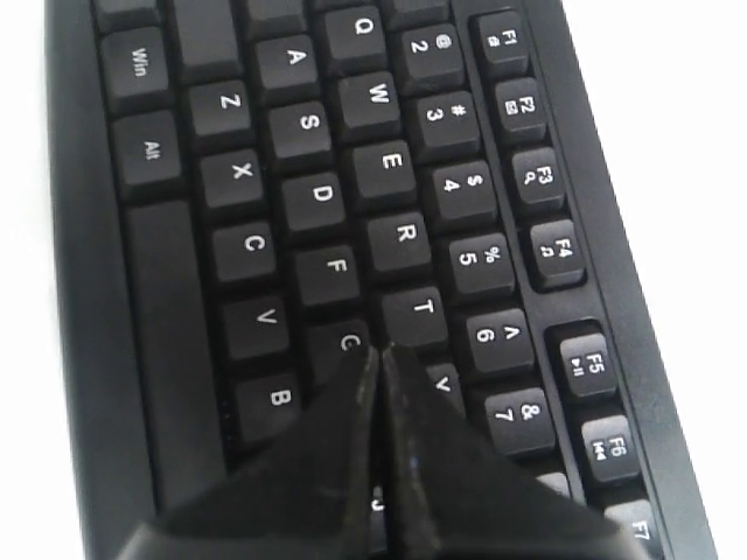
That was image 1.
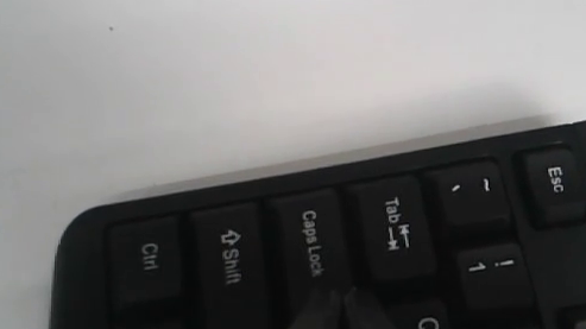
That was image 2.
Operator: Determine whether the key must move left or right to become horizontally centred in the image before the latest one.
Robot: right
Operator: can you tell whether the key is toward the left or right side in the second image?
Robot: right
